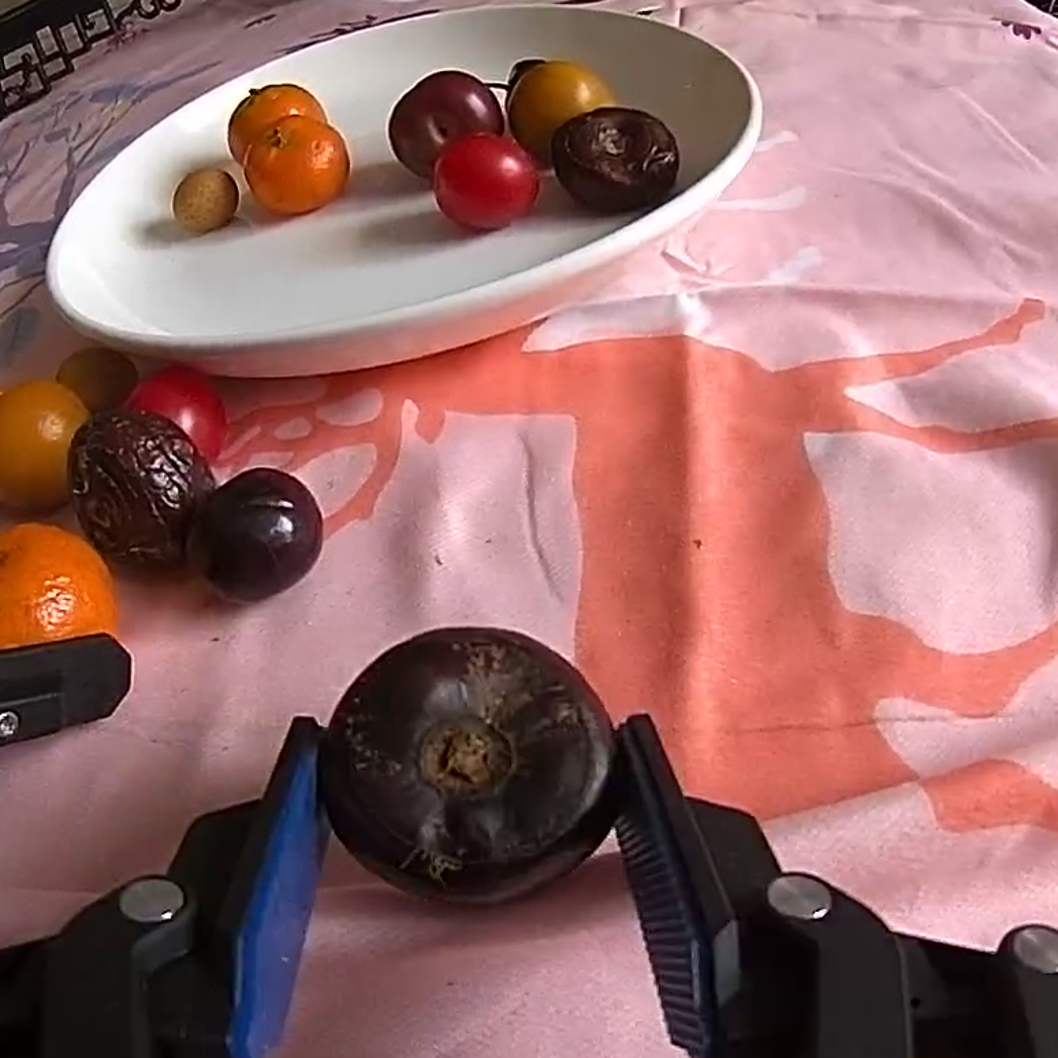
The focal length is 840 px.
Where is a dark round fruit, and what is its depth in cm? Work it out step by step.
Pixel: (462, 767)
Edges: (319, 766), (610, 766)
Apparent size = 610 - 319 = 291 px
Actual size ~ 3.8 cm
Distance = focal length * actual size / apparent size = 840 * 3.8 / 291 = 11.0 cm
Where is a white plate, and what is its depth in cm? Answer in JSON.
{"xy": [371, 279], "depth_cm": 25.0}
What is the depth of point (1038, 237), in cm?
20.9
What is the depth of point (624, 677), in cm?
15.5
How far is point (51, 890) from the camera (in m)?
0.144
